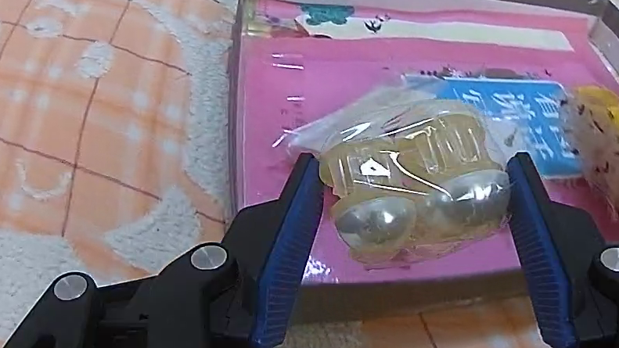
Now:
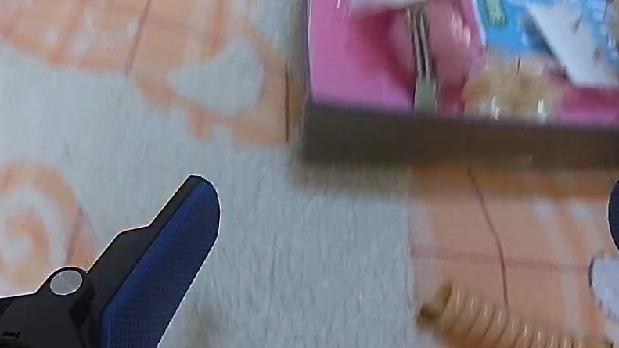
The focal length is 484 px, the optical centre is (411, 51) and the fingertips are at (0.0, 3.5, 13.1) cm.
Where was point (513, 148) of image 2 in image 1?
[463, 294]
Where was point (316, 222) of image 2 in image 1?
out of view
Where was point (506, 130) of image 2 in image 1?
[453, 281]
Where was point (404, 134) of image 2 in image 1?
[349, 296]
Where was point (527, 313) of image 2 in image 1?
out of view
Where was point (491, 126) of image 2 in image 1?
[436, 281]
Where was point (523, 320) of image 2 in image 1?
out of view
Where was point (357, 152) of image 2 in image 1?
[303, 314]
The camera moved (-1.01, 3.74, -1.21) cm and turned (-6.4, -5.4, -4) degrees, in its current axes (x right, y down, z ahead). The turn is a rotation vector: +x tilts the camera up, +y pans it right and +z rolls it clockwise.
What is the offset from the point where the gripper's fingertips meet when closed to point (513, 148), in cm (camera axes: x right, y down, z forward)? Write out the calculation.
Match in image 1: (463, 294)
Lens distortion: too large to triangulate
Depth ≈ 18.8 cm
Right of the camera ≈ 4.1 cm
Down from the camera ≈ 3.9 cm
From the fingertips = (right, down, depth) − fingertips = (4.1, 3.9, 18.8) − (0.0, 3.5, 13.1) = (4.1, 0.4, 5.7) cm
Between the fingers? no
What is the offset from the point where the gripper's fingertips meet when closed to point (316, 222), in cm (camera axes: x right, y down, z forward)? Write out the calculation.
Match in image 1: out of view, so can't triangulate
Depth ≈ 16.0 cm
Right of the camera ≈ -3.3 cm
Down from the camera ≈ 6.0 cm
From the fingertips = (right, down, depth) − fingertips = (-3.3, 6.0, 16.0) − (0.0, 3.5, 13.1) = (-3.3, 2.5, 2.9) cm
Between the fingers? no
